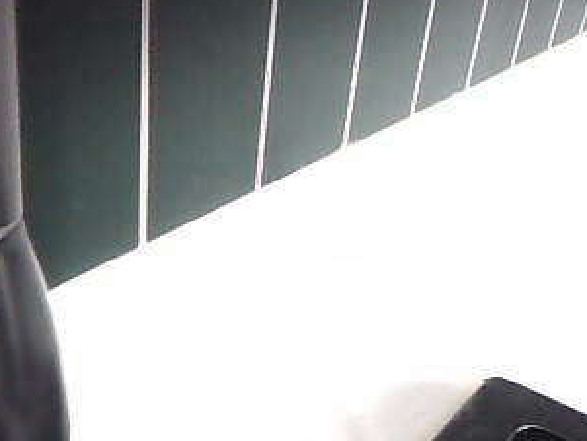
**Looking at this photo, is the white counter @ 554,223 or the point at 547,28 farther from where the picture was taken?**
The point at 547,28

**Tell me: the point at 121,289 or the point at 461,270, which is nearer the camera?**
The point at 121,289

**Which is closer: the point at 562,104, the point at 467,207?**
The point at 467,207

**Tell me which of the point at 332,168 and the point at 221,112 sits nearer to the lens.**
The point at 221,112

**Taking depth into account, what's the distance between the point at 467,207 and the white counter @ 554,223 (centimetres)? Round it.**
6 cm

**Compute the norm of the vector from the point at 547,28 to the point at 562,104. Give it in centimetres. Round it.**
10 cm

